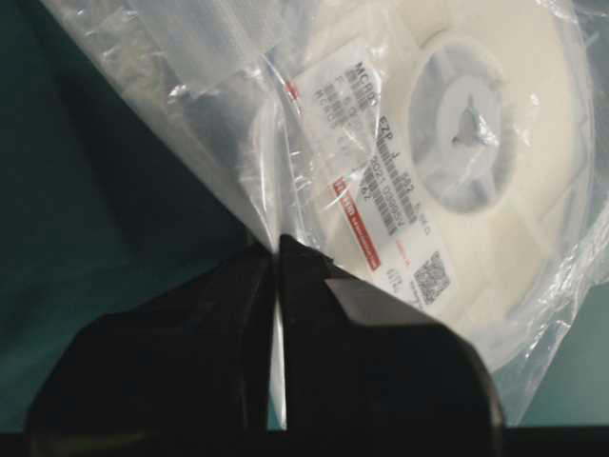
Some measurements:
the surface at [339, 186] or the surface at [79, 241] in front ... surface at [79, 241]
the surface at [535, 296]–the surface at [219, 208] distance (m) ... 0.147
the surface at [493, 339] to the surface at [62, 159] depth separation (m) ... 0.095
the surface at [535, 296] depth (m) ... 0.249
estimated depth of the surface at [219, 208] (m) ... 0.172
